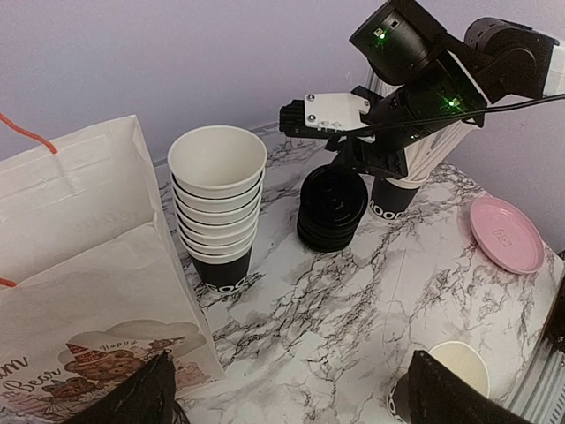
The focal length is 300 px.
1. What two moves in the plane perpendicular to the gripper's axis would put the TCP in line with the cup at pixel 216,162, in inches? No need to be exact.
Go 3 inches to the left and 1 inch up.
2. Looking at this frame, how far are the fingertips from the white paper bag at pixel 102,299, in inches? No need to be exact.
Estimated at 4 inches.
3. By how much should the gripper move forward to bring its tips level with the cup at pixel 216,162, in inches? No need to be exact.
Roughly 9 inches ahead of the tips.
